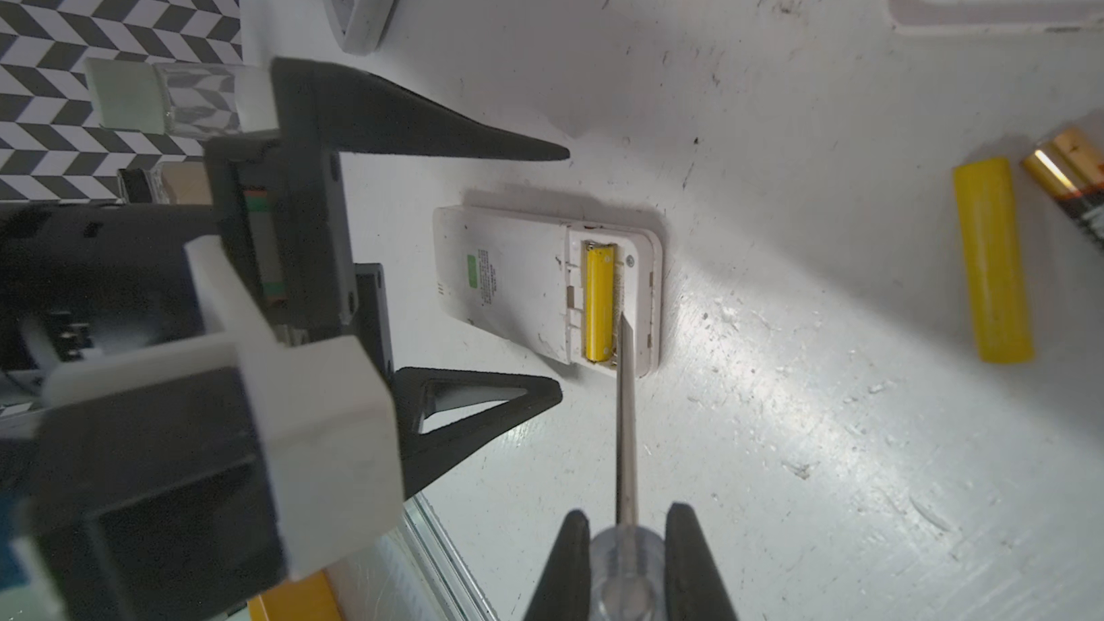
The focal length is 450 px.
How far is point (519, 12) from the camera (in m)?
0.194
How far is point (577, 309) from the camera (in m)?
0.179
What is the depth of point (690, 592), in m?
0.066
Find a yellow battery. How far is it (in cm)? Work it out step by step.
Location: (598, 253)
Endpoints: (597, 361), (599, 245)
Size in the image = √((599 − 597)² + (361 − 245)²) = 116 px
Actual size ≈ 4.3 cm
Depth = focal length × actual size / size in the image = 450 × 4.3 / 116 = 16.7 cm
